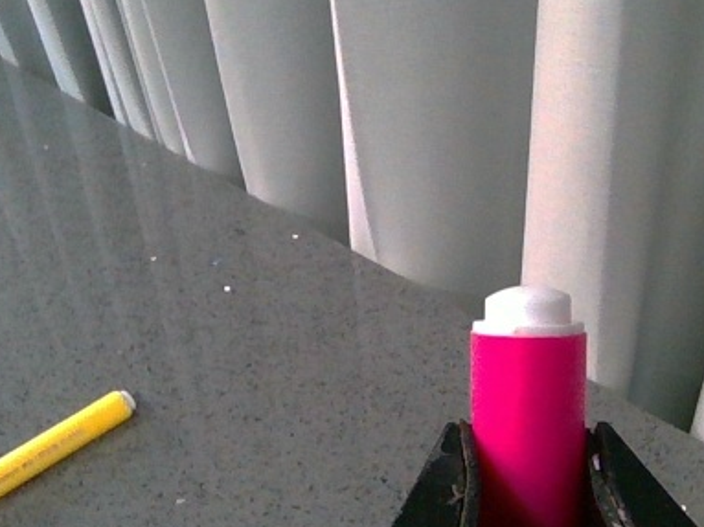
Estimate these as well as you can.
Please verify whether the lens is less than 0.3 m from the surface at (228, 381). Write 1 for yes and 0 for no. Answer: 0
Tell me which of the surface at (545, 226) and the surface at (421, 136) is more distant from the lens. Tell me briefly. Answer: Looks like the surface at (421, 136).
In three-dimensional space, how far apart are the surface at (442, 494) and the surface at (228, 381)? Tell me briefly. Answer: 0.360 m
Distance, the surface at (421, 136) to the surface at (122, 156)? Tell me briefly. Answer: ~0.373 m
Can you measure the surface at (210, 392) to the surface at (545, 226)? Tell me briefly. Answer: ~0.207 m
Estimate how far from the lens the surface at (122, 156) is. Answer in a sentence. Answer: The camera is 0.709 m from the surface at (122, 156).
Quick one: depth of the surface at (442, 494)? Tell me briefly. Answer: About 0.080 m from the camera.
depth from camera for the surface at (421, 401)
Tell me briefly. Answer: 0.399 m.
